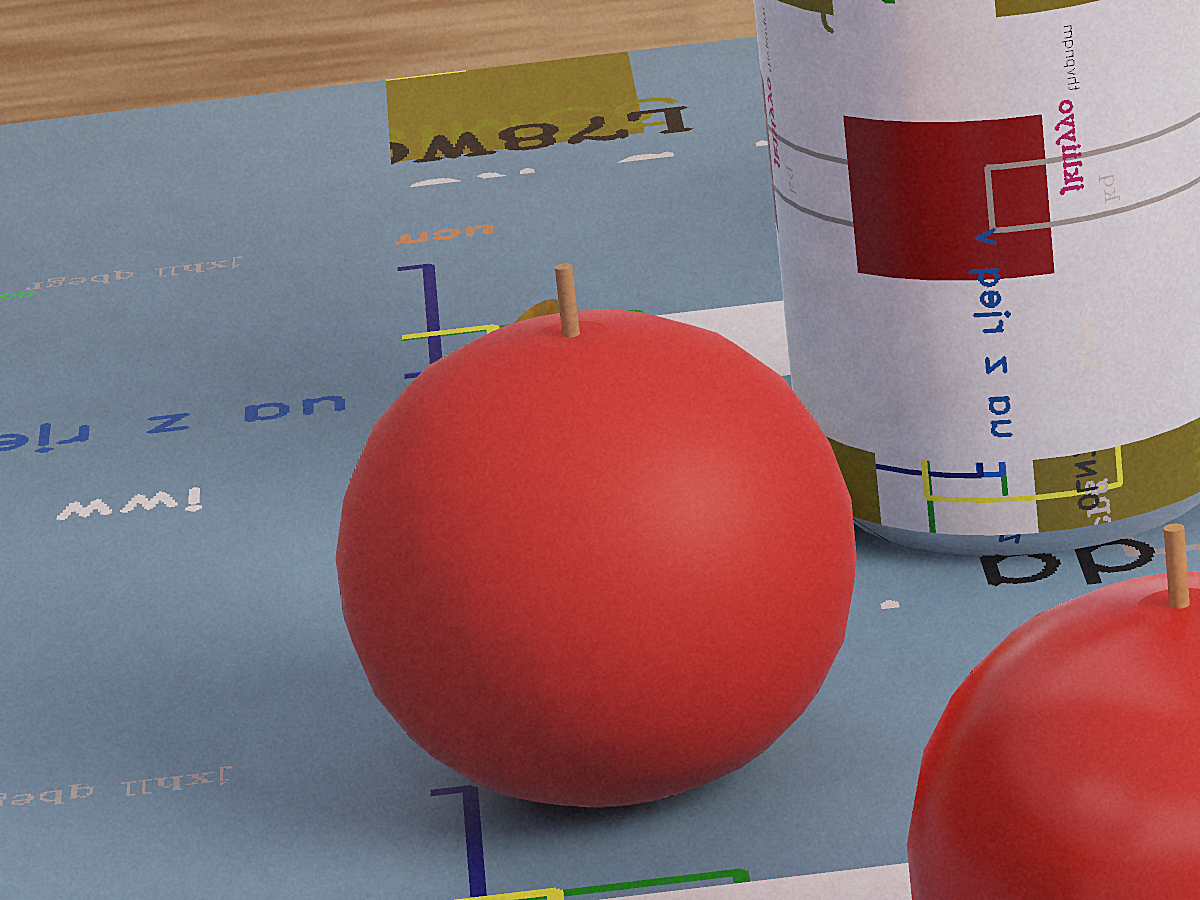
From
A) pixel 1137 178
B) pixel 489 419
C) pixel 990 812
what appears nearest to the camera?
pixel 990 812

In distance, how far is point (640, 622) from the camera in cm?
75.0

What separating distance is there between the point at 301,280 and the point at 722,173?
0.291 ft

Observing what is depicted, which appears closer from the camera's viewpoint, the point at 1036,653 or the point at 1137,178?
the point at 1036,653

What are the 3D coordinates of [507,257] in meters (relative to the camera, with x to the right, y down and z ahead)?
(-0.017, -0.036, 1.022)

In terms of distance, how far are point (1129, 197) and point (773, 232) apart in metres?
0.188

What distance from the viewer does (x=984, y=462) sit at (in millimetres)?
849

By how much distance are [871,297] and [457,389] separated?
0.333ft

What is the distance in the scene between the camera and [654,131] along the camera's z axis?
108.4 centimetres

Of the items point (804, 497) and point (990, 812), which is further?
point (804, 497)

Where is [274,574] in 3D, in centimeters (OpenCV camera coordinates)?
(-5.3, 2.0, 88.6)

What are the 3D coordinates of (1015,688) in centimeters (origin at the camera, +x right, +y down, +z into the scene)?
(5.0, 2.9, 66.4)

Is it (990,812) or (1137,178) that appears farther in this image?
(1137,178)

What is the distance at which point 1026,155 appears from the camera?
2.724 feet

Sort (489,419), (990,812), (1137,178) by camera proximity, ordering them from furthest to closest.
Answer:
(1137,178) > (489,419) > (990,812)

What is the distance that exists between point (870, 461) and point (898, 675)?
0.162 feet

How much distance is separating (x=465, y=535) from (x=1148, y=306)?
142mm

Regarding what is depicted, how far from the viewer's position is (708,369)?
76.8 centimetres

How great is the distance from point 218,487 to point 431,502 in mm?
172

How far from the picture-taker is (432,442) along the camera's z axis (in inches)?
30.04

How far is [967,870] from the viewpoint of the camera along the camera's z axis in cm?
66.0

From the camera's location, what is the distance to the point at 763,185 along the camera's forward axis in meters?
1.045

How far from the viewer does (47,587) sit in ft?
2.923
